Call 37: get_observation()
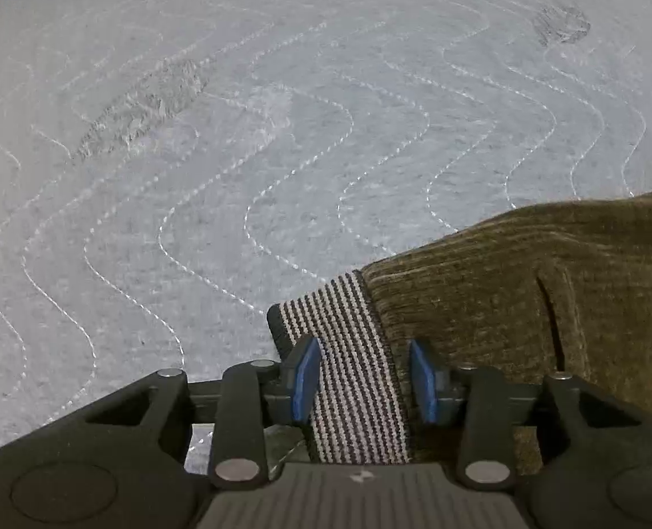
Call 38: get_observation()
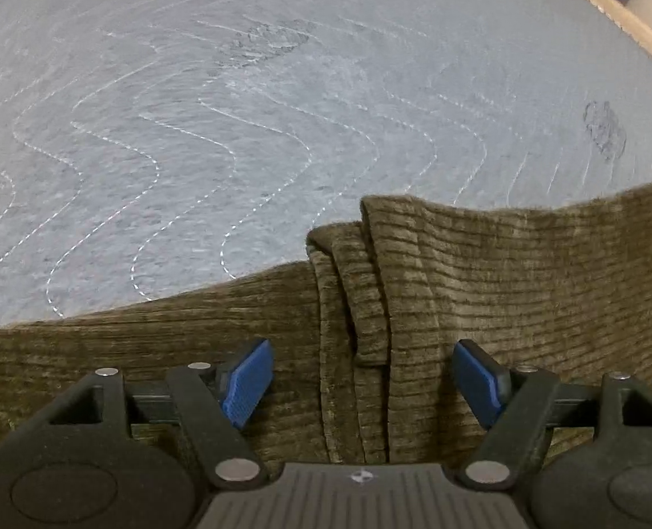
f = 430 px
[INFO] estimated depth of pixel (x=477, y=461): 0.063 m
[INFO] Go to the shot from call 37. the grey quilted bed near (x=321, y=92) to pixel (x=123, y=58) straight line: 0.201 m
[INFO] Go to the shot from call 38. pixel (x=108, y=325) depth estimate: 0.172 m
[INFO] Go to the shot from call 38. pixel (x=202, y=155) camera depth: 0.283 m
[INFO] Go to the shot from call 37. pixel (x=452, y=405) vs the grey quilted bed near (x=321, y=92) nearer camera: Pixel (x=452, y=405)
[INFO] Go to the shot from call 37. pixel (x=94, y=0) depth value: 0.410 m
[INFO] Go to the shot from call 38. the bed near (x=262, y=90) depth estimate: 0.333 m
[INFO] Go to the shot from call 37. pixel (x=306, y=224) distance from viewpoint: 0.236 m
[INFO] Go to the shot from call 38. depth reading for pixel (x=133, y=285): 0.224 m
